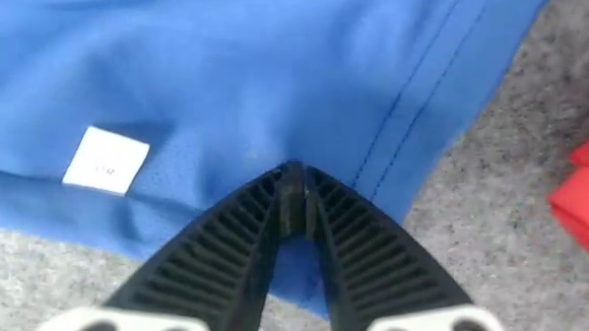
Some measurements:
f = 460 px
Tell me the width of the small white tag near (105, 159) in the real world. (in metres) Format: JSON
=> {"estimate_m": 0.016}
